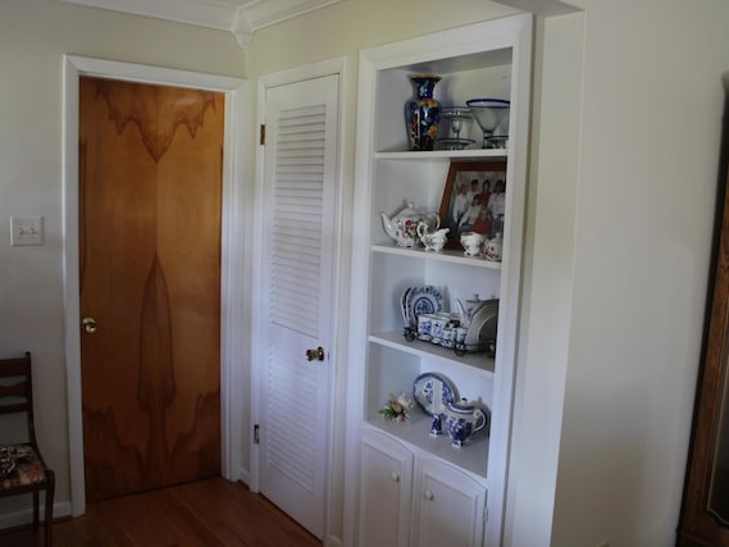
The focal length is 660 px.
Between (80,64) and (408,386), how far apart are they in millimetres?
1931

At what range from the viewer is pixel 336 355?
2677mm

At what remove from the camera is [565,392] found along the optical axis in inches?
67.8

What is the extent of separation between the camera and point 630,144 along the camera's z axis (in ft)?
5.94

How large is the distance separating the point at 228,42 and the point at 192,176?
67 cm

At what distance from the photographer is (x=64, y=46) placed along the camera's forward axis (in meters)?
2.77

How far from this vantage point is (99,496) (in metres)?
3.21

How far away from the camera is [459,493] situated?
6.92 feet

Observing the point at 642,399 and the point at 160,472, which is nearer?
the point at 642,399

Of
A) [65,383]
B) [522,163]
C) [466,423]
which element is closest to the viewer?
[522,163]

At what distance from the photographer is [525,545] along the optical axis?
1.86 metres

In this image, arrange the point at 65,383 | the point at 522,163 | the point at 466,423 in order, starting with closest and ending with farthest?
the point at 522,163, the point at 466,423, the point at 65,383

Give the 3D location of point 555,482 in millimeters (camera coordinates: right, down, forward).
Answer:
(513, 561, 1762)

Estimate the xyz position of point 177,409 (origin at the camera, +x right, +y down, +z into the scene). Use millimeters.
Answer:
(-958, 695, 3378)

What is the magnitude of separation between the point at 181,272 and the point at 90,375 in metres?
0.65

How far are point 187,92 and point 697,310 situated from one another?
2443 millimetres

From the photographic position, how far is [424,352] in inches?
88.8

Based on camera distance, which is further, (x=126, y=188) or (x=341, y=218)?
(x=126, y=188)

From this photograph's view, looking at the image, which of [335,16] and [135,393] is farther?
[135,393]

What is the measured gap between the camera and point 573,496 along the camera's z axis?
184 centimetres

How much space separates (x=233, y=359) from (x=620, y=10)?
7.93ft

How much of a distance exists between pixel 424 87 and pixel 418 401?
1202 millimetres

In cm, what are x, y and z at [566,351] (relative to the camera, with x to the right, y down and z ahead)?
(53, 20, 171)
